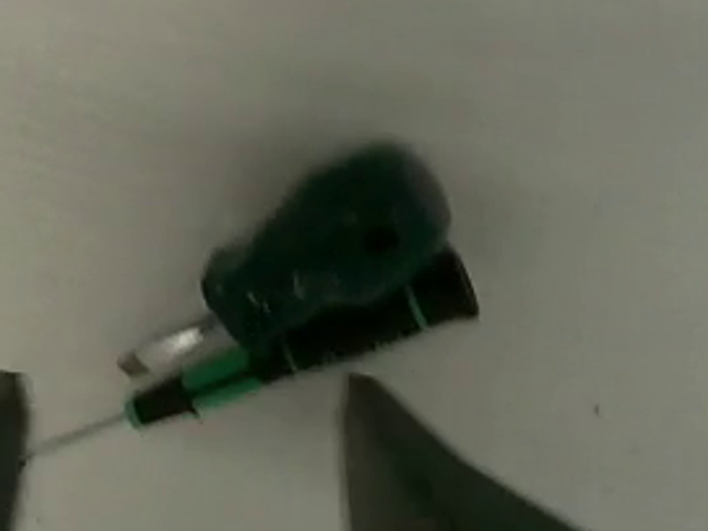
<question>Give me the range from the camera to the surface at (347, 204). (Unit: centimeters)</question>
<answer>22.8 centimeters.</answer>
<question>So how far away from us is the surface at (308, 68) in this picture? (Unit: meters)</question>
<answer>0.245 meters.</answer>
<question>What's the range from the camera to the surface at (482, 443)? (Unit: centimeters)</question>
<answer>28.7 centimeters.</answer>
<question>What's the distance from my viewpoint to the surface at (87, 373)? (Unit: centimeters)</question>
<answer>27.6 centimeters.</answer>
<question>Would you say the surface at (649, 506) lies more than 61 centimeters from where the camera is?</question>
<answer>No.</answer>
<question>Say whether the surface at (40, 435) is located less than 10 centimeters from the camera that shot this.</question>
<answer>No.</answer>
